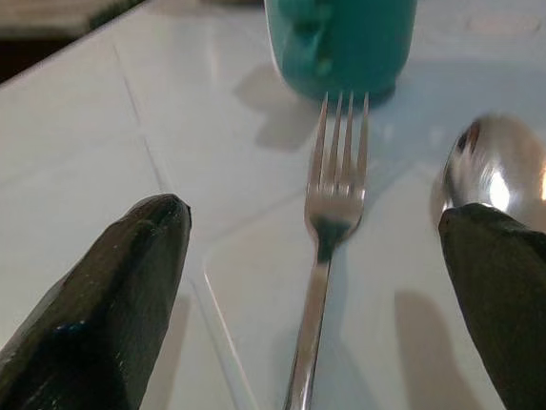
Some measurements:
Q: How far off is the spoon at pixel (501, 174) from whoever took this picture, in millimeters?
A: 124
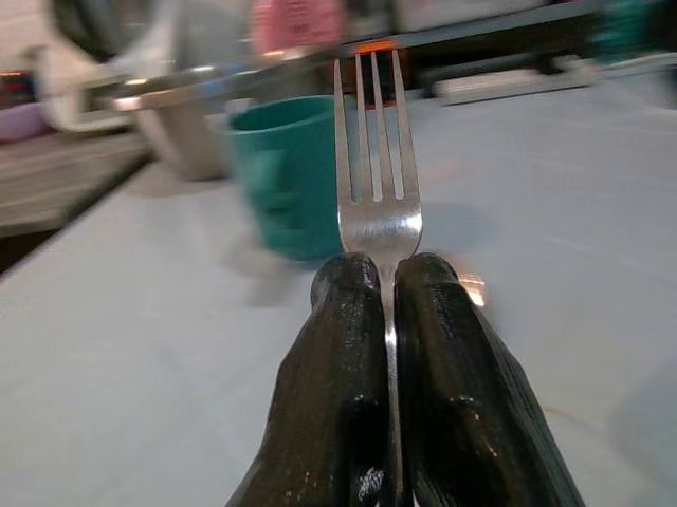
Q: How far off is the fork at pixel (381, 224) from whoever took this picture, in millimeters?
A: 115
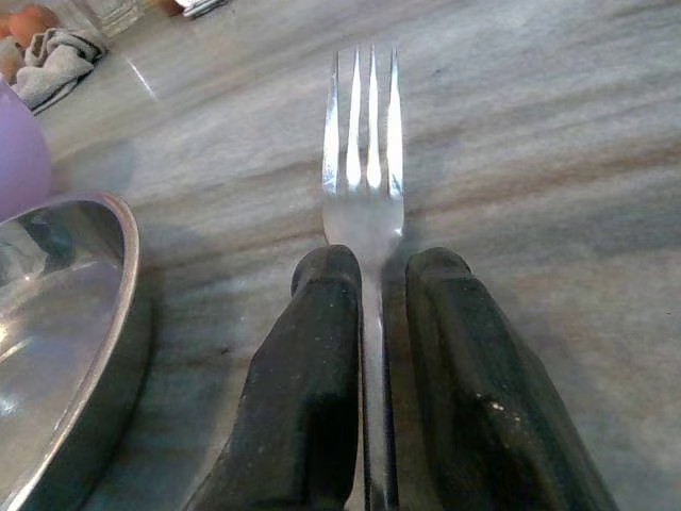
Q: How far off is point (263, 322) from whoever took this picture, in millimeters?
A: 116
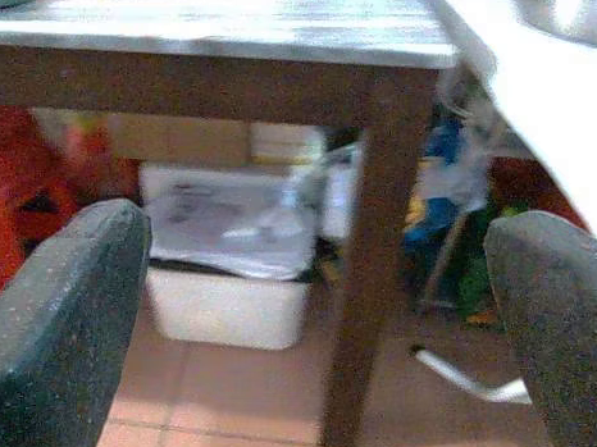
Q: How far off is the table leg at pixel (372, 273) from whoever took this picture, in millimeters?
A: 645
